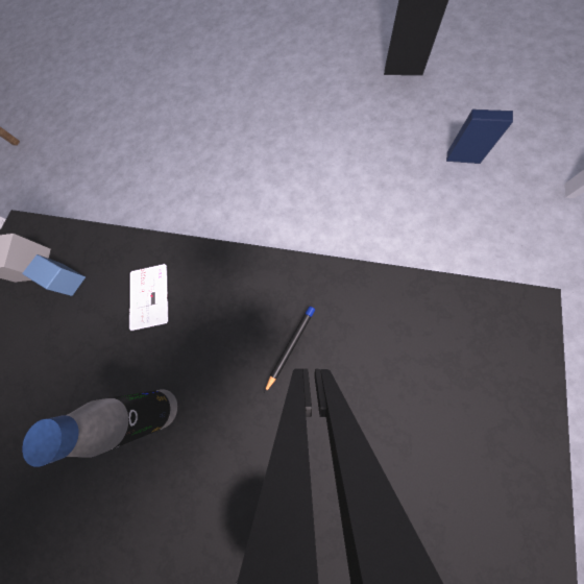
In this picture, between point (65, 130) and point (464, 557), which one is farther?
point (65, 130)

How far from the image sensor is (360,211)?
4.206ft

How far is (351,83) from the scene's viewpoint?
1.520 m

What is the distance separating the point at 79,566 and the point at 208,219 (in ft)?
4.359

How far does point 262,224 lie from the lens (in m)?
1.329

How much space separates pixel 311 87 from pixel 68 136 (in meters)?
1.652

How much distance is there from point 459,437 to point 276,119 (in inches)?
68.98

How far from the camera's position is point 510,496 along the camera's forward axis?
24.3cm

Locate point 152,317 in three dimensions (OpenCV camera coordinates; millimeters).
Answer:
(-188, 34, 338)

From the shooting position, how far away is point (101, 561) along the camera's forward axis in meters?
0.269

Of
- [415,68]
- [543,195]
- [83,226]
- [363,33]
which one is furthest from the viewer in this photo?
[363,33]

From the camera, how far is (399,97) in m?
1.449

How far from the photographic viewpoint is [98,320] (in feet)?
1.140

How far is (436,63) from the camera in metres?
1.486

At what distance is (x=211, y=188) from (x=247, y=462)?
1.456 metres

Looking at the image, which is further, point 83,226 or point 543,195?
point 543,195

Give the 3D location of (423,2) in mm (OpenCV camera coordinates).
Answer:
(624, -1370, 1187)

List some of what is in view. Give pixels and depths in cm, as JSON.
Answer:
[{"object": "card", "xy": [148, 297], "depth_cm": 34.7}, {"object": "pen", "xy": [290, 346], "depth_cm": 29.8}, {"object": "bottle", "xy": [99, 427], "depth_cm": 20.3}, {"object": "block", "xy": [53, 275], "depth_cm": 33.2}]
